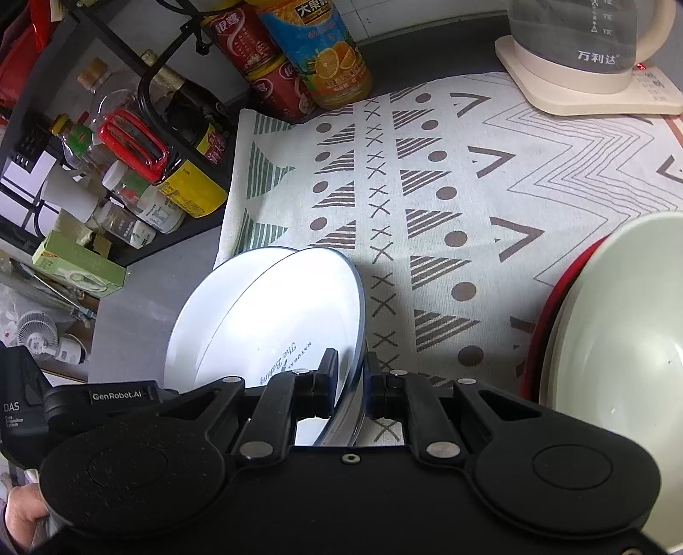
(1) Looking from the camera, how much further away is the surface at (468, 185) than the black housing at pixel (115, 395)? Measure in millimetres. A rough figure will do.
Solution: 105 millimeters
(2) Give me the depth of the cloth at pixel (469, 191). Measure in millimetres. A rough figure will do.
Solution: 246 millimeters
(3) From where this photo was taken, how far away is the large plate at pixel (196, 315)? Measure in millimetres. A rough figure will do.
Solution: 238 millimeters
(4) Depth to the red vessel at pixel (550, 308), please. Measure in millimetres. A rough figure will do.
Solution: 121 millimeters
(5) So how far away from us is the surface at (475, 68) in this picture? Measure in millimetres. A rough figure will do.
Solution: 291 millimeters
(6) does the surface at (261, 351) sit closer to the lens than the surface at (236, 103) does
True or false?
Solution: true
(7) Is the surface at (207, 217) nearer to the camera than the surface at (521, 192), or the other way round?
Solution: the surface at (521, 192)
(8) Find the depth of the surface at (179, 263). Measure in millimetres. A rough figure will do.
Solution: 382 millimeters
